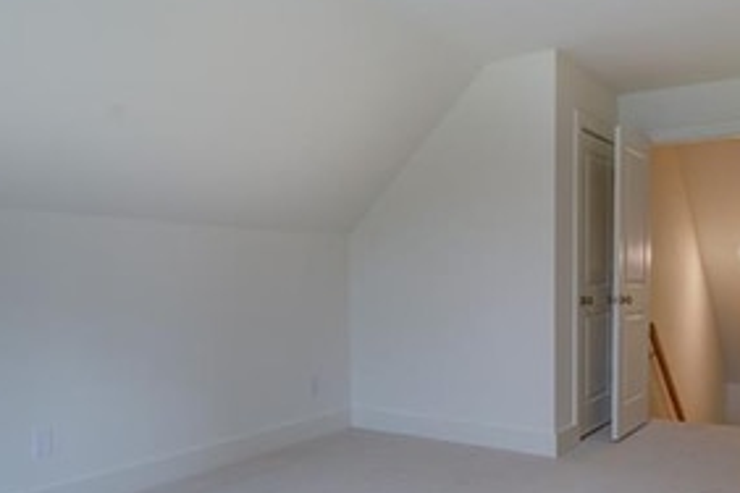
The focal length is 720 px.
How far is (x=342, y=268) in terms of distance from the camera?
16.8ft

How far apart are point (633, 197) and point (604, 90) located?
78cm

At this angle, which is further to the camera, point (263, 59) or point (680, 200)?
point (680, 200)

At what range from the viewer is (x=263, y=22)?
3.21 metres

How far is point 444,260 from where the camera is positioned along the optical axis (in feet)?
15.4

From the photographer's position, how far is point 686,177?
273 inches

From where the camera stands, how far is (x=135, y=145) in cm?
331

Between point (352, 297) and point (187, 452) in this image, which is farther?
point (352, 297)

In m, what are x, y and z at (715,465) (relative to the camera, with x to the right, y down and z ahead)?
(1.93, 1.24, 3.96)

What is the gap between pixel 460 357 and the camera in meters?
4.58

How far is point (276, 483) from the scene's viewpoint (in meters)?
3.72

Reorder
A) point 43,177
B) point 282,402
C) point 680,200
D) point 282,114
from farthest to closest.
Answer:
point 680,200, point 282,402, point 282,114, point 43,177

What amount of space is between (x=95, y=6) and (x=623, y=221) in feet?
10.9

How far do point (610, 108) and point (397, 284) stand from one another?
1.90m

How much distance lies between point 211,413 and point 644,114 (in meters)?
3.57

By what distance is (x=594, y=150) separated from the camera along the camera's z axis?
478cm

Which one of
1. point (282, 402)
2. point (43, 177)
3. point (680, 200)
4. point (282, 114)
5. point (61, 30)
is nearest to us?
point (61, 30)

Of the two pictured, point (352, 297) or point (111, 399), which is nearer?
point (111, 399)

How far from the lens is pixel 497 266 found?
444 centimetres

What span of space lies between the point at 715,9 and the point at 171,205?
286 centimetres

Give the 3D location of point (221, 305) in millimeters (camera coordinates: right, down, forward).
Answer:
(-871, 362, 4196)

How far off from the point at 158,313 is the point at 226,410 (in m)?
0.75

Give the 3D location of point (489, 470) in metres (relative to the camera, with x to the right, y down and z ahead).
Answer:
(0.66, 1.26, 3.90)
